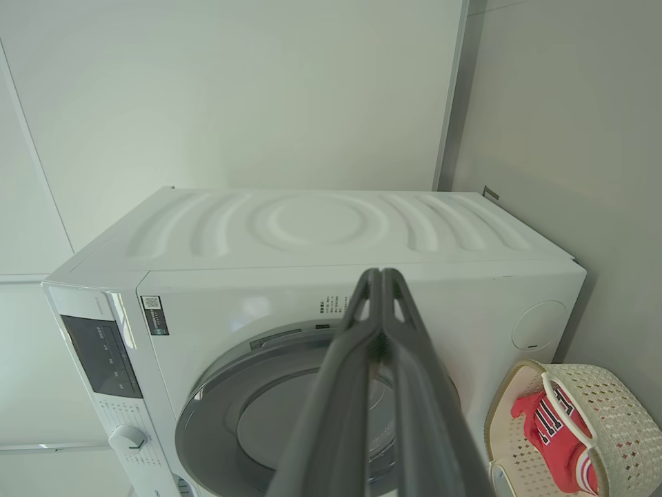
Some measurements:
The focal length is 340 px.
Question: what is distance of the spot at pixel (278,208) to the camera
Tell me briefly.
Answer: Roughly 0.773 metres from the viewpoint.

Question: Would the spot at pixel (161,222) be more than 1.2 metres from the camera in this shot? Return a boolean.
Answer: false

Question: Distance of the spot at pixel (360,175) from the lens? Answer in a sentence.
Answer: I'd estimate 1.065 metres.

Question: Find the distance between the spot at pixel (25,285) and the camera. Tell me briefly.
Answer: 1.069 metres, roughly.

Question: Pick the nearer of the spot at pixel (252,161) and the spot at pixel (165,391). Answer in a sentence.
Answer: The spot at pixel (165,391) is closer.

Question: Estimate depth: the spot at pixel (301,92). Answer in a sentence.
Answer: I'd say 0.960 metres.

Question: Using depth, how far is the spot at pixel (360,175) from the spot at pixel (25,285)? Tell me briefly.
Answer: Estimated: 1.051 metres.

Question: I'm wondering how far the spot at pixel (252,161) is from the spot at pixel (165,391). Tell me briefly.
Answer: Just about 0.675 metres.

